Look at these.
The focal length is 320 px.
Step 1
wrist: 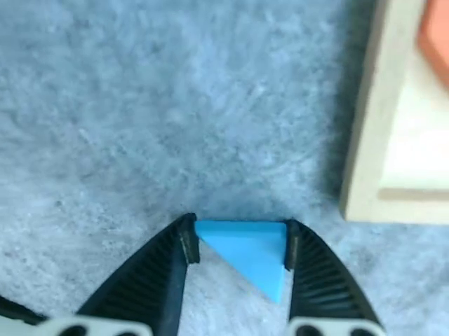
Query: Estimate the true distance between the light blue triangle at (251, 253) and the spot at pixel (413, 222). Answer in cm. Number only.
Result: 5.6
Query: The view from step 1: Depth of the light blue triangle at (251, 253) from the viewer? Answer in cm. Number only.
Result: 11.3
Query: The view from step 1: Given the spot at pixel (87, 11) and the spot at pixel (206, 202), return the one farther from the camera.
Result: spot at pixel (206, 202)
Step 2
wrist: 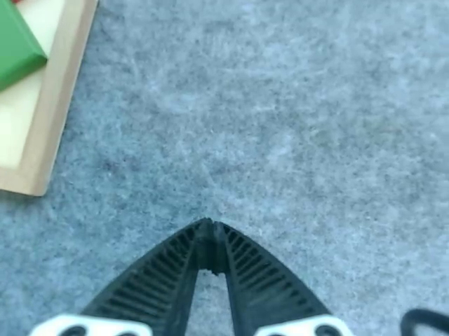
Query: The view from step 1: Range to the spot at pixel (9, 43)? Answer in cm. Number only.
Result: 9.4
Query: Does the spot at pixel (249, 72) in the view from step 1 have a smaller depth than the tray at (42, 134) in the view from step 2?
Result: yes
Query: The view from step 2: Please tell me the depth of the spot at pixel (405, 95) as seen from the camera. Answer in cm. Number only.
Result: 13.4
